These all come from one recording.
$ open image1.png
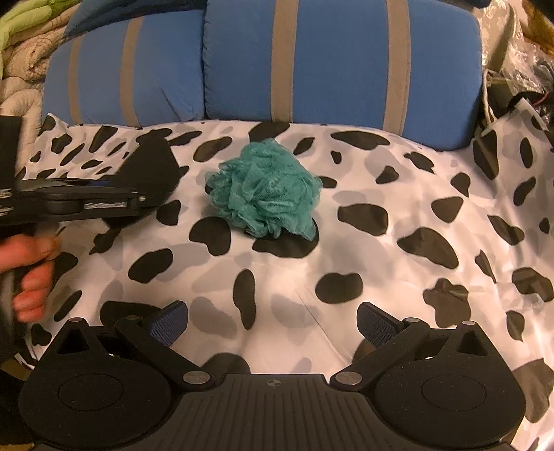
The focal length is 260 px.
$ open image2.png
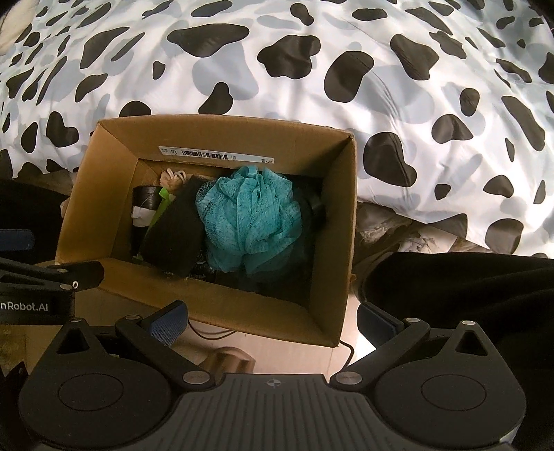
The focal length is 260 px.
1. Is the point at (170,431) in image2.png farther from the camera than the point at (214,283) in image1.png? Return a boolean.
False
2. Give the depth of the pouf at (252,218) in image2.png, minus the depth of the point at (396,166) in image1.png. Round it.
-13 cm.
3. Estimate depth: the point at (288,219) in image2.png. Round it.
24 cm.
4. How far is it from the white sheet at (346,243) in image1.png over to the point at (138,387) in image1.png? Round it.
27 cm.
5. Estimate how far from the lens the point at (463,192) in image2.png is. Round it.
25 cm.
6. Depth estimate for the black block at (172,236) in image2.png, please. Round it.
24 cm.
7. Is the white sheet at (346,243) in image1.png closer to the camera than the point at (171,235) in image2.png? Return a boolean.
False
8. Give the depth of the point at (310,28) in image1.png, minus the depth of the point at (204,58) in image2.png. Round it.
12 cm.
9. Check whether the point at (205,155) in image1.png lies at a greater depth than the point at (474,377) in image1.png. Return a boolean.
True
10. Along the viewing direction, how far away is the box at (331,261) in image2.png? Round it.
20 cm.
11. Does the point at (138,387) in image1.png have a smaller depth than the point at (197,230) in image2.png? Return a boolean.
True
